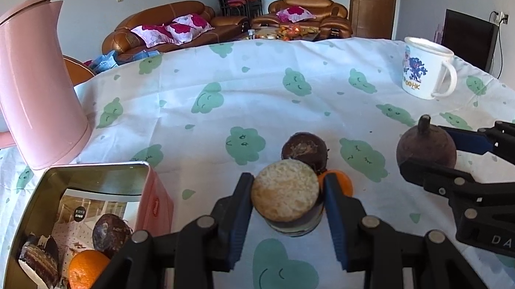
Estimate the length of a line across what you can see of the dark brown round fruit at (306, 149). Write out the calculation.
Real size ≈ 4.1 cm
Edges: (286, 141), (327, 159)
Size in the image = √((327 - 286)² + (159 - 141)²) = 45 px
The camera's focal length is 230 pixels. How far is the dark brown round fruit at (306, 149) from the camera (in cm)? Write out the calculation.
Depth = focal length × real size / size in the image = 230 × 4.1 / 45 = 21.0 cm
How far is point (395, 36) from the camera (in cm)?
378.2
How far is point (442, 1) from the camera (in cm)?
204.2
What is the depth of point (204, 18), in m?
2.99
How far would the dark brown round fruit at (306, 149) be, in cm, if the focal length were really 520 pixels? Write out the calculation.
Depth = focal length × real size / size in the image = 520 × 4.1 / 45 = 47.4 cm
